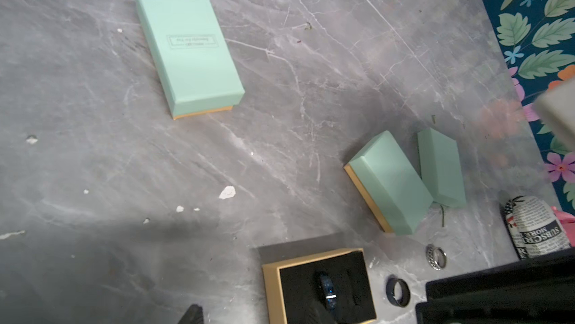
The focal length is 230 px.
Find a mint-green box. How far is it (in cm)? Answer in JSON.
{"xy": [197, 71], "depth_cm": 15.3}
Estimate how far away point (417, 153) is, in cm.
28.0
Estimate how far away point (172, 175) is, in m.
0.158
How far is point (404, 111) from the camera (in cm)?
28.8
